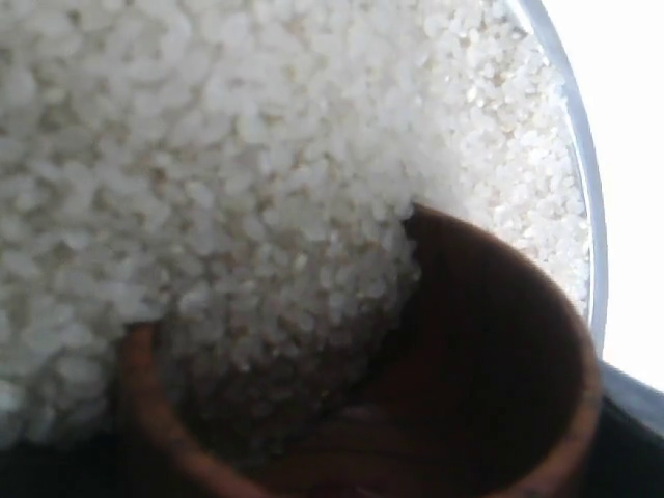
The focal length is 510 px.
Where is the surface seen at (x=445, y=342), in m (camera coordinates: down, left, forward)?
(0.025, -0.025, 0.112)

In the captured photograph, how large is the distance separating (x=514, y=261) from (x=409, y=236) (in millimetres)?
23

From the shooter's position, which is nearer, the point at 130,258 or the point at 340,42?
the point at 130,258

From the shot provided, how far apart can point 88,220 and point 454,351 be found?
76 mm

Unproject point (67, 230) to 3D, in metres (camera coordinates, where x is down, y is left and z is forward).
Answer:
(0.000, 0.037, 0.073)

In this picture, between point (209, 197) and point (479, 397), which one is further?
point (479, 397)

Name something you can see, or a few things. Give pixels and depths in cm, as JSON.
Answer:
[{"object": "rice", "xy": [208, 156], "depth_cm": 8.3}]

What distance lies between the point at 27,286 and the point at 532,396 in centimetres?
8.4

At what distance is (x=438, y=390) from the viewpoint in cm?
11.1

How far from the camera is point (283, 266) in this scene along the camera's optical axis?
93 mm

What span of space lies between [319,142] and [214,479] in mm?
59

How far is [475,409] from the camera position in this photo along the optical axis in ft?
0.35

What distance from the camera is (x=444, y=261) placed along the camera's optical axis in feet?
0.36

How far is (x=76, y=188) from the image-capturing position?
73mm

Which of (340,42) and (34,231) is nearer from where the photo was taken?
(34,231)

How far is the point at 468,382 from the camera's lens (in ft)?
0.35

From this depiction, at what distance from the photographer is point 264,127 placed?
8.8 cm

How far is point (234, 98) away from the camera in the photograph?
0.09m
